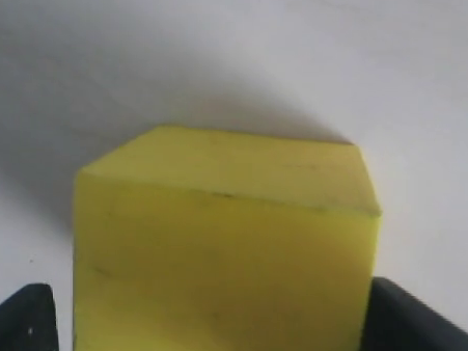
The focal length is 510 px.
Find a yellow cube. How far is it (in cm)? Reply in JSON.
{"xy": [226, 243], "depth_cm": 9.9}
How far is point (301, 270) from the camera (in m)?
0.097
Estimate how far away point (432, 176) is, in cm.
14.7
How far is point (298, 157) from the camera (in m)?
0.131
